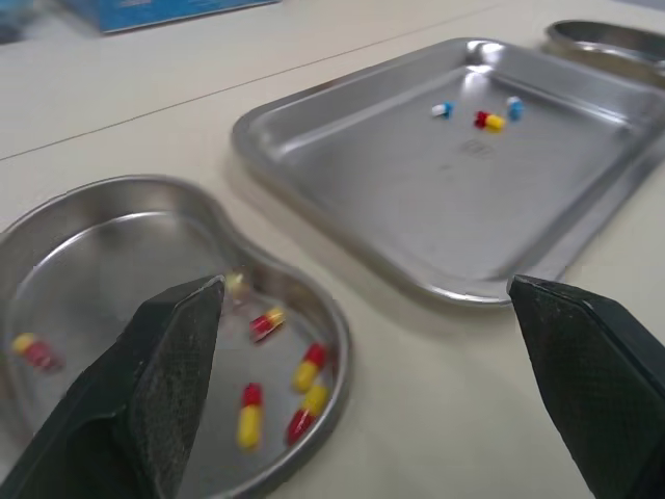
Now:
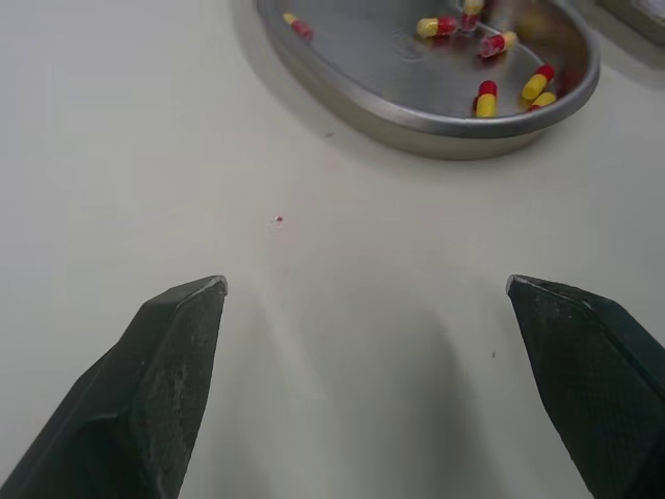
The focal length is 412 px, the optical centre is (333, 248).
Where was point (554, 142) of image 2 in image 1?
[320, 461]
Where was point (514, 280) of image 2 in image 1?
on the gripper
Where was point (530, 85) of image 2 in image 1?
[296, 378]
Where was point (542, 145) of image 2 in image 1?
[306, 469]
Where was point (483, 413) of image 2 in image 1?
out of view
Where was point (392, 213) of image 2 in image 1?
out of view
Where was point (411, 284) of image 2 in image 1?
out of view
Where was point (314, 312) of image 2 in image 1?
out of view
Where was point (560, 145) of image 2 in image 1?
[327, 463]
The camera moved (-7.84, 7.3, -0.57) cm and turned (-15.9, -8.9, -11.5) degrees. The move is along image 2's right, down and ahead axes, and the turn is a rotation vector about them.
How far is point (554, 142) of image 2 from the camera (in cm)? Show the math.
In image 1: (320, 461)
Lens distortion: small
With the camera's turn undone = (320, 461) rotated by (15.9, 8.9, 11.5) degrees = (355, 332)
Parallax in x = 355 - 554 = -199 px
Pixels from centre = 355 - 333 = 22 px
Depth = (focal length * move right - pixels from centre * move ahead) / parallax = (412 * (-7.84) - 22 * (-0.57)) / (-199) = (-3230.08 - (-12.54)) / (-199) = -3217.54 / (-199) = 16.2 cm
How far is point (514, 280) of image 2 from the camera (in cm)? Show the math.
In image 1: it moves with the camera, so can't triangulate
Depth ~ 10.1 cm
